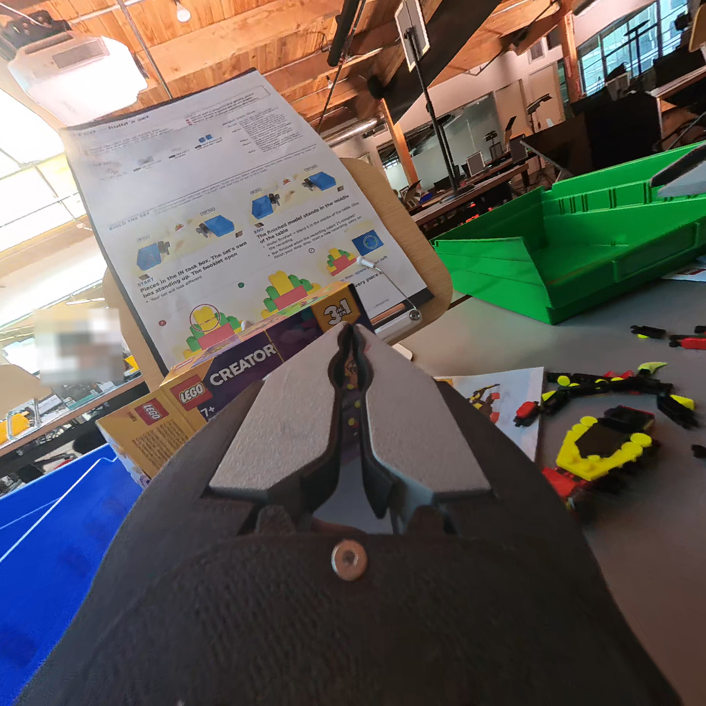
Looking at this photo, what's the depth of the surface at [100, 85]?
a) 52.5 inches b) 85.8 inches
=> b)
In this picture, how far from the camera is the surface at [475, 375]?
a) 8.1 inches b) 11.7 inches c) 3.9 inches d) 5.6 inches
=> b)
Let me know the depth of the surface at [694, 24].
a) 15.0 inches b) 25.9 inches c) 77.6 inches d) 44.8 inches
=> c)
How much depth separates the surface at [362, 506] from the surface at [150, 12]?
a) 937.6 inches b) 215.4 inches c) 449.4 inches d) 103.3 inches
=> d)
